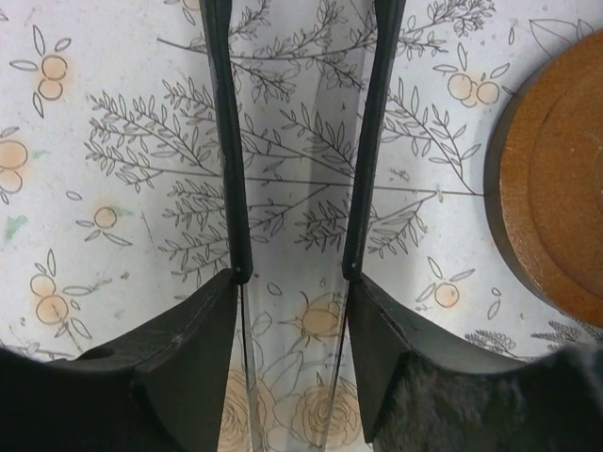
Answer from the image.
Along the viewing direction, how far away is pixel column 361, row 247? Round it.

The camera is 6 inches from pixel column 361, row 247.

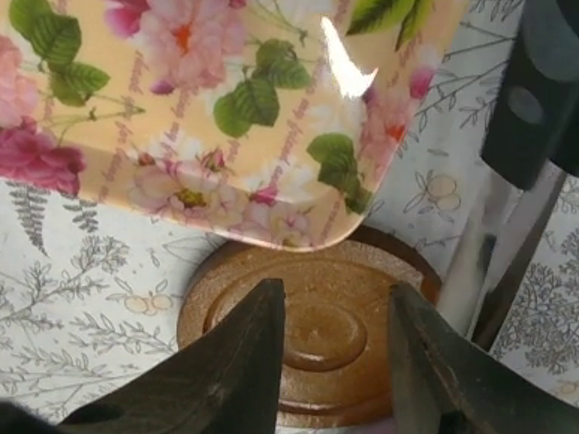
Along the viewing direction, how far away is pixel column 313, row 364? Round it.

The camera is 11 inches from pixel column 313, row 364.

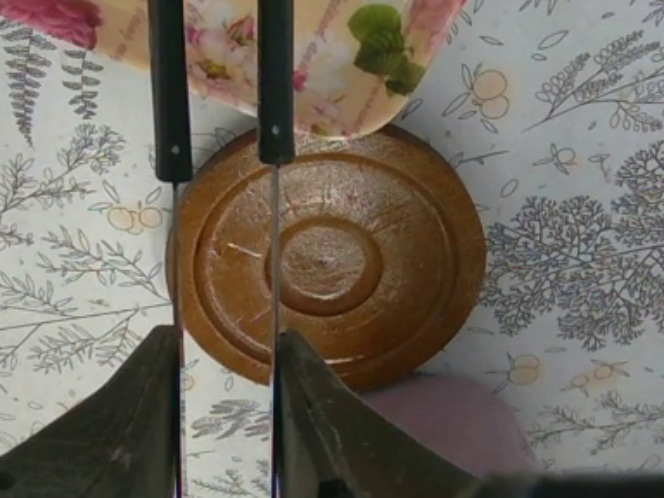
Along the viewing direction, how far away is pixel column 491, row 71? Round it.

The camera is 9 inches from pixel column 491, row 71.

